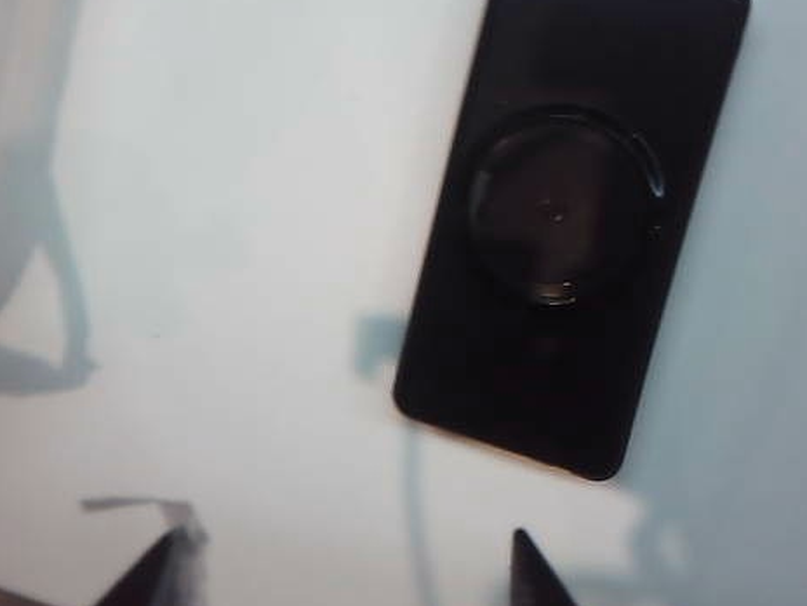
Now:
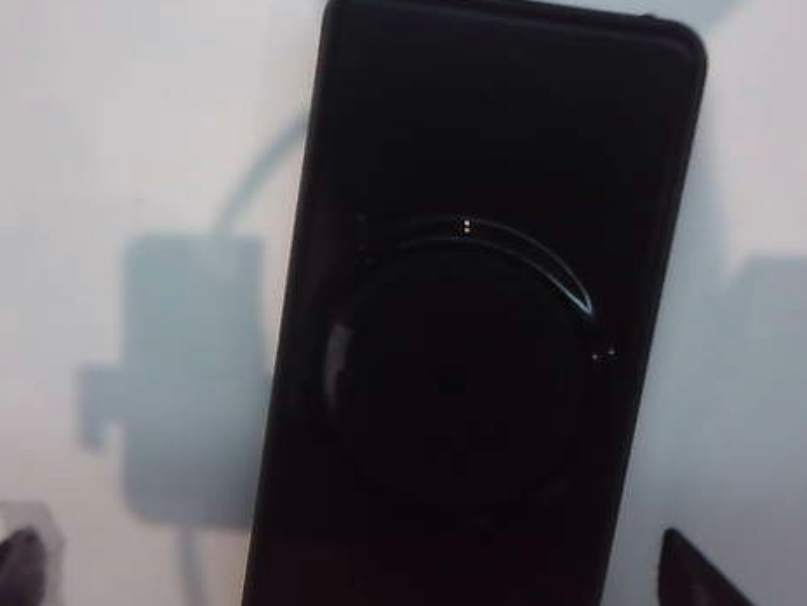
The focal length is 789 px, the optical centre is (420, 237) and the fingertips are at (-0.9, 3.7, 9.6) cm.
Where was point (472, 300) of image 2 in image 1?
[571, 157]
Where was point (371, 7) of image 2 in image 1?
out of view
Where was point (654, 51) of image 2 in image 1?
out of view
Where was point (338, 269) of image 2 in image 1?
[485, 134]
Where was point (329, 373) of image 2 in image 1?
[473, 204]
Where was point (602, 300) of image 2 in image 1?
[664, 164]
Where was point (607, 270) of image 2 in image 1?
[669, 144]
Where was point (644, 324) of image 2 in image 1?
[693, 185]
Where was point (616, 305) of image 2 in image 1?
[674, 168]
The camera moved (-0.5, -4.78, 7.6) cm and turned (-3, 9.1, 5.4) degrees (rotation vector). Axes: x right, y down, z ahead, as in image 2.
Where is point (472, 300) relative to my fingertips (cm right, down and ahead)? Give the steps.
Same point in image 1: (571, 157)
Lens distortion: small
Without the rotation = (571, 157) rotated by (3, -9.1, -5.4) degrees = (435, 109)
Disparity in y = 109 − 300 = -191 px
Pixels from centre = 109 − 237 = -128 px
Depth = (focal length × move down − pixels from centre × move ahead) ÷ disparity = (789 × (-4.78) − (-128) × 7.6) ÷ (-191) = (-3771.42 − (-972.8)) ÷ (-191) = -2798.62 ÷ (-191) = 14.7 cm
Right of the camera = (x − centre x) × depth ÷ focal length = (472 − 420) × 14.7 ÷ 789 = 1.0 cm
Down from the camera = (y − centre y) × depth ÷ focal length = (300 − 237) × 14.7 ÷ 789 = 1.2 cm
Offset = (right, down, depth) − fingertips = (1.0, 1.2, 14.7) − (-0.9, 3.7, 9.6) = (1.9, -2.5, 5.1) cm
Between the fingers? no
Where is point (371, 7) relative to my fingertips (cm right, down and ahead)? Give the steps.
Same point in image 1: out of view, so can't triangulate
Depth ≈ 14.7 cm
Right of the camera = (x − centre x) × depth ÷ focal length = (371 − 420) × 14.7 ÷ 789 = -0.9 cm
Down from the camera = (y − centre y) × depth ÷ focal length = (7 − 237) × 14.7 ÷ 789 = -4.3 cm
Offset = (right, down, depth) − fingertips = (-0.9, -4.3, 14.7) − (-0.9, 3.7, 9.6) = (0.0, -8.0, 5.1) cm
Between the fingers? no
